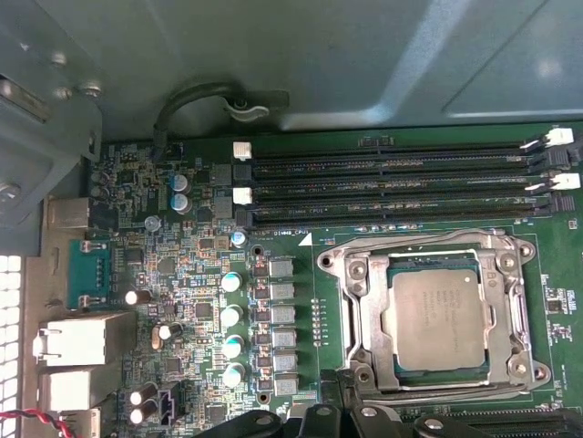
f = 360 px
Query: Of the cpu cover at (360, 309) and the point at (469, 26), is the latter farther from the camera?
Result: No
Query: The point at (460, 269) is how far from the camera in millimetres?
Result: 161
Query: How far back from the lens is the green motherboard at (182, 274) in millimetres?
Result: 168
